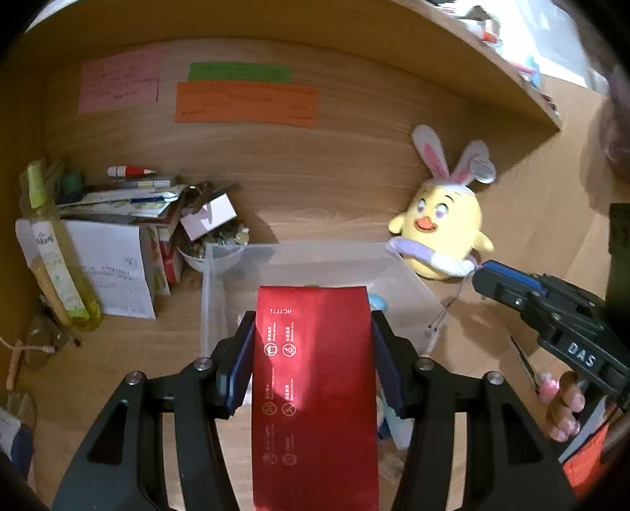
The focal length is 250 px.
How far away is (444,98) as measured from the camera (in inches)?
13.93

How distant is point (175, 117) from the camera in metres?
0.269

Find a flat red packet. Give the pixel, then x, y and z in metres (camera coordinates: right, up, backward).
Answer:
[315,380], at (0.000, -0.053, -0.095)

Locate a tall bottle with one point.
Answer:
(54, 260)

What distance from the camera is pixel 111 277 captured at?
0.219 m

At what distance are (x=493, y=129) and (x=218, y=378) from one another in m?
0.535

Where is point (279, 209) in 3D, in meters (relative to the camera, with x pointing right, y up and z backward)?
(-0.060, 0.078, -0.409)

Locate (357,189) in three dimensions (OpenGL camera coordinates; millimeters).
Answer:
(77, 119, -431)

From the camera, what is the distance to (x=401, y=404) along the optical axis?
0.065m

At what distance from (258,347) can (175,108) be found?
13.40 inches

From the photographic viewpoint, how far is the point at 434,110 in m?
0.367

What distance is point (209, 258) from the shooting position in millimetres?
262

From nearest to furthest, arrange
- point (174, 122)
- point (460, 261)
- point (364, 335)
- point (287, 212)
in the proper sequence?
point (364, 335) < point (174, 122) < point (460, 261) < point (287, 212)

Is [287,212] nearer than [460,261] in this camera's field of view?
No

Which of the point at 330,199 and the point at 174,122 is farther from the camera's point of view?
the point at 330,199

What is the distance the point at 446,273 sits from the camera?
1.167ft

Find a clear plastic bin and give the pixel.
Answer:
(315, 260)

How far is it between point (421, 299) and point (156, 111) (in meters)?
0.447

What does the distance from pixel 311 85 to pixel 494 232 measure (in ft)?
1.329

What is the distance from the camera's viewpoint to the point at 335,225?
0.463 m
